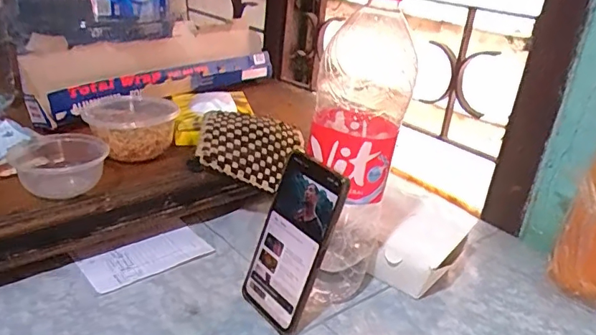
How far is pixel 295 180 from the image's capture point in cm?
48.2

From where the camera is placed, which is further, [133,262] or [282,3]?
[282,3]

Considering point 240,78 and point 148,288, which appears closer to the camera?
point 148,288

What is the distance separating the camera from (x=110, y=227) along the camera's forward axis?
54.5 centimetres

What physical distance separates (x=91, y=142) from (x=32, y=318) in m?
0.195

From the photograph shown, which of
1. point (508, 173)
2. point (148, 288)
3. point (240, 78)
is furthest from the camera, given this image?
point (240, 78)

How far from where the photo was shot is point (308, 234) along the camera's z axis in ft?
1.499

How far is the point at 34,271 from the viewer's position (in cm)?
50.1

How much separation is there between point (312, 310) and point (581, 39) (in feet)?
1.462

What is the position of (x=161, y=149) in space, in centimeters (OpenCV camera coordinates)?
(-17.0, -2.2, 60.4)

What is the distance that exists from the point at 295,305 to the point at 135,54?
0.516 meters

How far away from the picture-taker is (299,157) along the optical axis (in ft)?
1.571

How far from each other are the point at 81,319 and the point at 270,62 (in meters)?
0.634

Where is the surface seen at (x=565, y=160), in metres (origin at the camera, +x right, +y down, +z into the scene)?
(0.334, -0.009, 0.637)

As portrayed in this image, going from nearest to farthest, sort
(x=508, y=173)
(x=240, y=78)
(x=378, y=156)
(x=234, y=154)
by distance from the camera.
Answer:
(x=378, y=156) < (x=234, y=154) < (x=508, y=173) < (x=240, y=78)

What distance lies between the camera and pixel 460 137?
79.5 centimetres

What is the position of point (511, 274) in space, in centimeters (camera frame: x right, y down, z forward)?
(25.6, 12.9, 61.2)

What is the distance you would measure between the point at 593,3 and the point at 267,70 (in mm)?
547

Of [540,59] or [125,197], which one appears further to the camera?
[540,59]

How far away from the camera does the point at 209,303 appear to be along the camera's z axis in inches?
19.87

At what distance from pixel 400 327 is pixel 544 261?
0.249 m

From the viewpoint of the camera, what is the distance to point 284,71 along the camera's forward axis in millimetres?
1007

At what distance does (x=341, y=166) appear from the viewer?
0.457 meters
